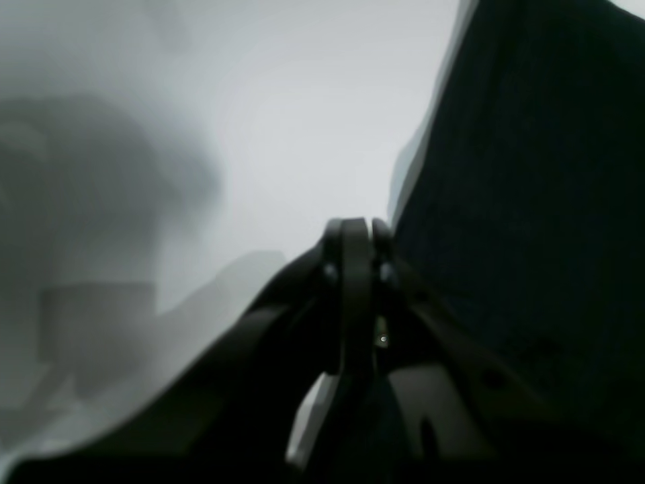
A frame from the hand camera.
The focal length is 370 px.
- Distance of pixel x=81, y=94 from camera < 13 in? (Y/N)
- Y
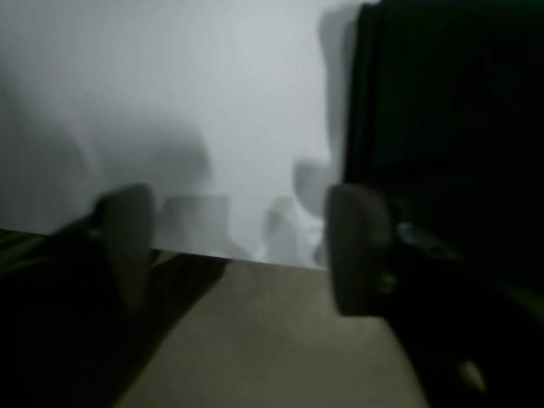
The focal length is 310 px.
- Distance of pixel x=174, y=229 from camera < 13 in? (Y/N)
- Y
